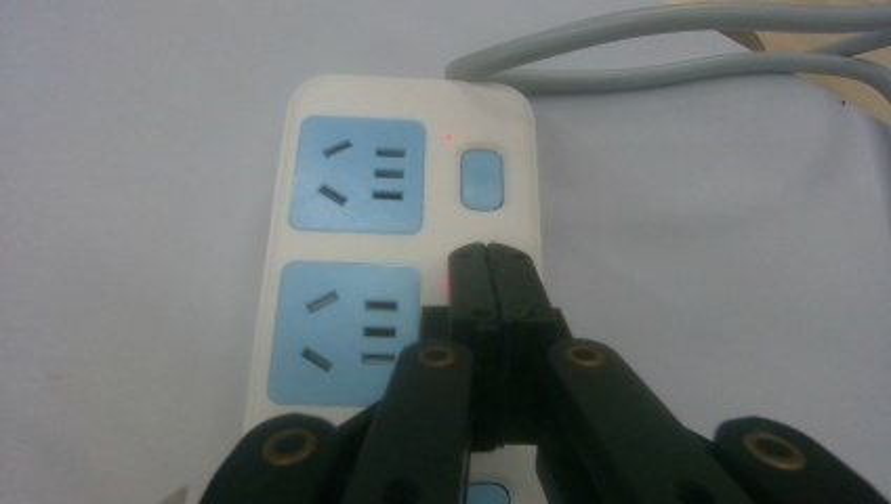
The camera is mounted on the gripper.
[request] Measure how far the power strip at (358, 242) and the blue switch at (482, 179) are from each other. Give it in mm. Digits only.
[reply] 37
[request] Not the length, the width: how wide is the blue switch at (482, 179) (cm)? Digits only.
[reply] 1.1
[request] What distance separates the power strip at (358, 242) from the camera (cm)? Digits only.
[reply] 11.6
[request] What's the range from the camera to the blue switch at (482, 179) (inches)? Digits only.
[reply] 4.9
